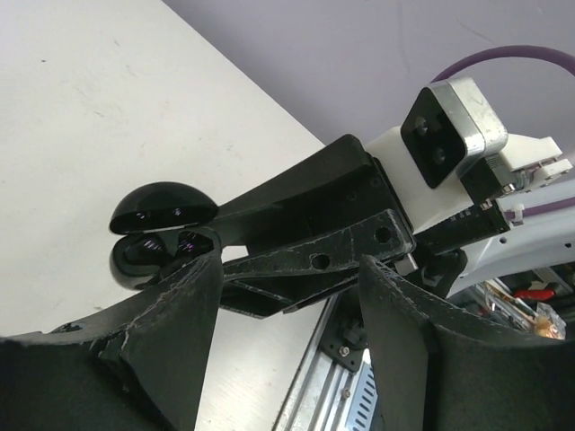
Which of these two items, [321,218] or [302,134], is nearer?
[321,218]

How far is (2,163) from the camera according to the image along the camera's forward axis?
0.380 m

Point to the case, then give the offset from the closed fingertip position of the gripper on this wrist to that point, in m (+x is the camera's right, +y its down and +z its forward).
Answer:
(148,256), offset (-0.059, -0.002, -0.001)

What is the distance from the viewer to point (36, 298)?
342 mm

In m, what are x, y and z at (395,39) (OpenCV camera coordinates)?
(0.177, -0.294, 0.572)

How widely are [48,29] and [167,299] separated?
0.573 metres

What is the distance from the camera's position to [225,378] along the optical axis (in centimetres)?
40.3

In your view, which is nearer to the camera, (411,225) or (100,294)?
(411,225)

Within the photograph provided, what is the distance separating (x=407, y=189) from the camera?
191mm

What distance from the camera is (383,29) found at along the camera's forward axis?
0.569m

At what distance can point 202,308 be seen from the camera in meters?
0.118

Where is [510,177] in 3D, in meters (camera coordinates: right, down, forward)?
(0.099, -0.018, 0.154)

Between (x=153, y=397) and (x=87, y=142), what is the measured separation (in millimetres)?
450

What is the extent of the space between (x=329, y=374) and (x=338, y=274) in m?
0.345

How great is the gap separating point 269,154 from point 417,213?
17.46 inches

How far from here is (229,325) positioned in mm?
433

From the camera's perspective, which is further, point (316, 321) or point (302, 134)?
point (302, 134)

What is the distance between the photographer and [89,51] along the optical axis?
506mm
